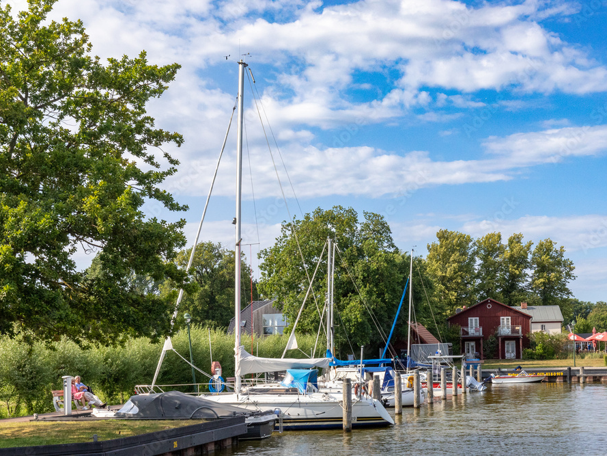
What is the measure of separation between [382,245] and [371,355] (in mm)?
10143

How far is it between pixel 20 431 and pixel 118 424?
9.10 feet

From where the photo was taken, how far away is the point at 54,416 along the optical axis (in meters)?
21.7

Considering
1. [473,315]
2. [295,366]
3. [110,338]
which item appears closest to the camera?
[110,338]

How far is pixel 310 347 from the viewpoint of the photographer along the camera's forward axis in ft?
156

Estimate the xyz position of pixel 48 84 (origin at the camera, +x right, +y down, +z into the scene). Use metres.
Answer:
(-6.88, -3.88, 17.32)

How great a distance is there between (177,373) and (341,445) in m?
14.5

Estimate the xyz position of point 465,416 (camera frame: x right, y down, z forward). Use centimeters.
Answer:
(774, 898, 3025)

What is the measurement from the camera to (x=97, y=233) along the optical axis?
1599 centimetres

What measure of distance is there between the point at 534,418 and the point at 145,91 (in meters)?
21.7

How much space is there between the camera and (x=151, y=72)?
67.7 ft

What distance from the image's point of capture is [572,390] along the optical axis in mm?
43190

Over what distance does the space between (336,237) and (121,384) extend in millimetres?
28975

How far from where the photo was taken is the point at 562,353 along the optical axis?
69.8 metres

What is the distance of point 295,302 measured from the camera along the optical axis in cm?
5261

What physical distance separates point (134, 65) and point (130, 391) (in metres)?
16.9

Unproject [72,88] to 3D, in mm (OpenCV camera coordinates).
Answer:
(-6591, -3968, 18237)

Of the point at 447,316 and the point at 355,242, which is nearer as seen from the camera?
the point at 355,242

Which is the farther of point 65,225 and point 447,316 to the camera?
point 447,316

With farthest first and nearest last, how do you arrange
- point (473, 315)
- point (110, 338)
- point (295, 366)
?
point (473, 315), point (295, 366), point (110, 338)

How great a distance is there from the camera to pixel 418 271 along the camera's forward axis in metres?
60.3

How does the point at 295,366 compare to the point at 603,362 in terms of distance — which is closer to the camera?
the point at 295,366

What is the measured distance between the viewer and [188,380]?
1366 inches
